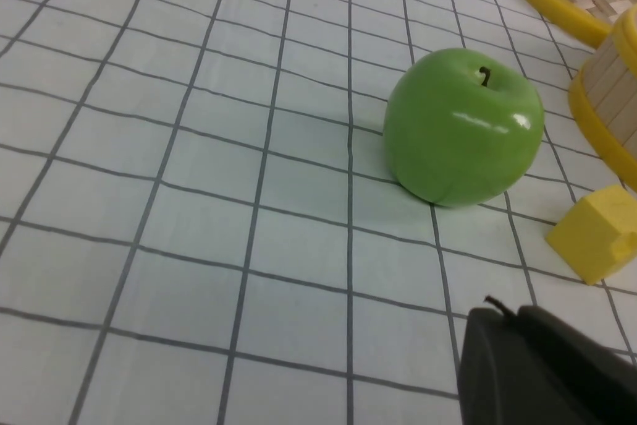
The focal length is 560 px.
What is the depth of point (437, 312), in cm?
25.9
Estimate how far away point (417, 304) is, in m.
0.259
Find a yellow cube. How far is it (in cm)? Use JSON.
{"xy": [603, 232], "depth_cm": 28.6}
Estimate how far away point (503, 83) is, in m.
0.277
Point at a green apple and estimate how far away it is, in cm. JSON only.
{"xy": [461, 127], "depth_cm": 26.3}
